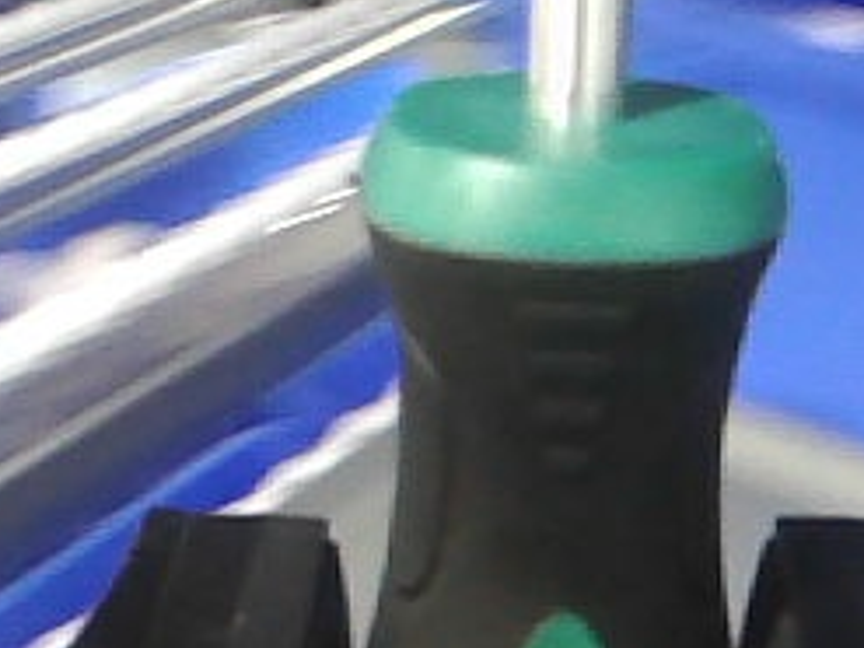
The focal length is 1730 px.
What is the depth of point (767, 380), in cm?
61.3
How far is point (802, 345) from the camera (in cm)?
60.1
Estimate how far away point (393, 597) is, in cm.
9.6
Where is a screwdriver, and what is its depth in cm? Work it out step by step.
Location: (578, 218)
Edges: (375, 236), (773, 241)
Span in the image = √((773 - 375)² + (241 - 236)²) = 398 px
Actual span ≈ 2.4 cm
Depth = focal length · actual span / span in the image = 1730 · 2.4 / 398 = 10.4 cm
